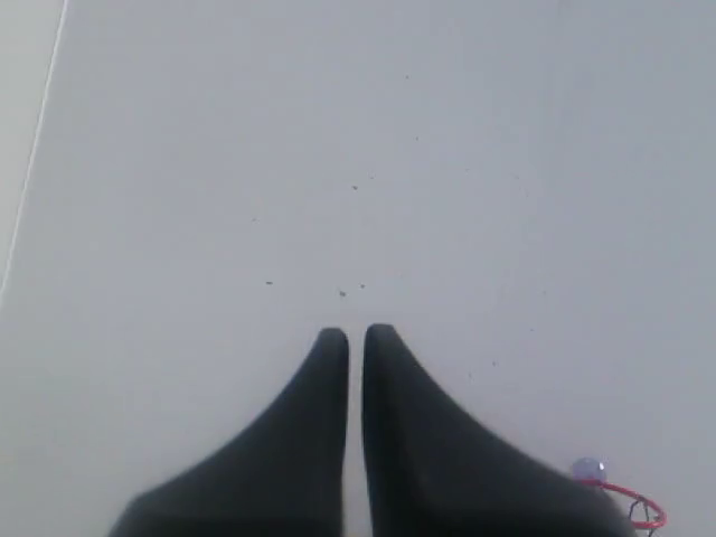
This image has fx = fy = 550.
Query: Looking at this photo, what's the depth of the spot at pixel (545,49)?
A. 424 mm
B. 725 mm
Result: B.
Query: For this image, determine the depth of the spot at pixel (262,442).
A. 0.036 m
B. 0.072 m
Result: B.
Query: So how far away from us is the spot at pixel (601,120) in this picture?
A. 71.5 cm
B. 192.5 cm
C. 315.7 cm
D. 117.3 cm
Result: A.
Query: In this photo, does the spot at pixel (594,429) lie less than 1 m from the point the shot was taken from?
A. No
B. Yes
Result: B.
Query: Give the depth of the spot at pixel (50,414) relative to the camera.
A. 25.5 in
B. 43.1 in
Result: A.
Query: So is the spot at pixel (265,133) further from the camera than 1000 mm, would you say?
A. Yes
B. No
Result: B.
